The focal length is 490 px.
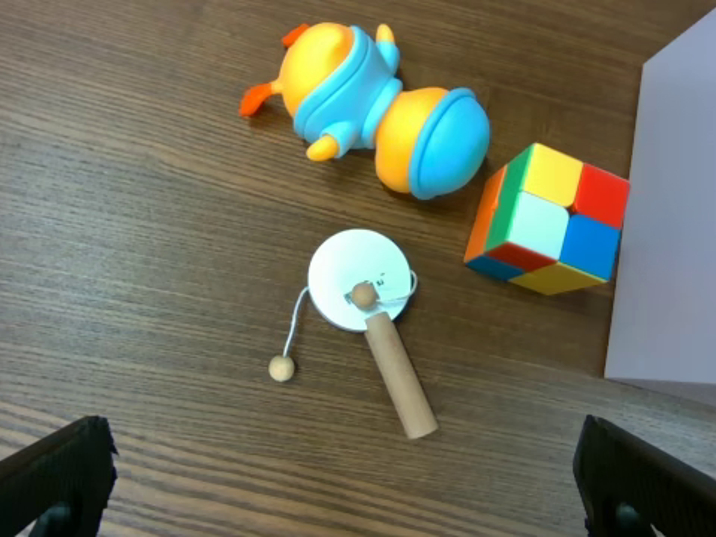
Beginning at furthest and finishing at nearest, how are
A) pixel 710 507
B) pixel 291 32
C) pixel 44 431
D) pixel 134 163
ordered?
pixel 291 32 → pixel 134 163 → pixel 44 431 → pixel 710 507

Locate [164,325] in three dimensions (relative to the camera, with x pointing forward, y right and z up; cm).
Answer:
(22.5, -9.1, -2.7)

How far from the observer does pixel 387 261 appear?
0.238 metres

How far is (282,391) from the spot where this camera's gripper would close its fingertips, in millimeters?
140

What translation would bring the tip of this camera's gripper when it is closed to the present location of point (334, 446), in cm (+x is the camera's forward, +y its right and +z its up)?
(13.3, -0.8, -5.0)

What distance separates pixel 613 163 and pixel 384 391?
186 mm

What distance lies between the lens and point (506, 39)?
285mm

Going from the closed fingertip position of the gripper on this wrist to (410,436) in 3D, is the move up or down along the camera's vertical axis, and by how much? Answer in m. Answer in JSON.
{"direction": "down", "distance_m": 0.042}

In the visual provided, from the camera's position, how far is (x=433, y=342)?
24.5 centimetres

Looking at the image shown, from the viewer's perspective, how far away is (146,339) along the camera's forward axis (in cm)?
22.3

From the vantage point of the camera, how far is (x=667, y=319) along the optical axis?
22.3 centimetres

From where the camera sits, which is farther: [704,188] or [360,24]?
[360,24]

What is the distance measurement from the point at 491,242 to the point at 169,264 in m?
0.152

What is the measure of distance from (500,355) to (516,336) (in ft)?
0.045

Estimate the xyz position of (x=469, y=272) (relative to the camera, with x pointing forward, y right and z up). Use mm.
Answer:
(254, 58, -2)

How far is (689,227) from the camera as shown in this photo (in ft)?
0.738

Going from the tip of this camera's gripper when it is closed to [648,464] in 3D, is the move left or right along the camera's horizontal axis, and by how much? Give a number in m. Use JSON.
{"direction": "right", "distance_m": 0.047}

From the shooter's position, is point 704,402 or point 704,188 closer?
point 704,188

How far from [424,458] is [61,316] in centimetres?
18.3

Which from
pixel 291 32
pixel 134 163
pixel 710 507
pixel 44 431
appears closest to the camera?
pixel 710 507

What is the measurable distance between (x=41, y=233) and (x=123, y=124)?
0.217 feet

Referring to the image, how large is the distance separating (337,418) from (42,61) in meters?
0.231

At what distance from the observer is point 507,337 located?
0.251 meters

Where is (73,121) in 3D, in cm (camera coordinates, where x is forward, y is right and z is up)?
(23.6, -14.1, 7.3)

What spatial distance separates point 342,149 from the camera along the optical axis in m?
0.229

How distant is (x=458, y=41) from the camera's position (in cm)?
28.0

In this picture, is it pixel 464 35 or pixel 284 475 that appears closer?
pixel 284 475
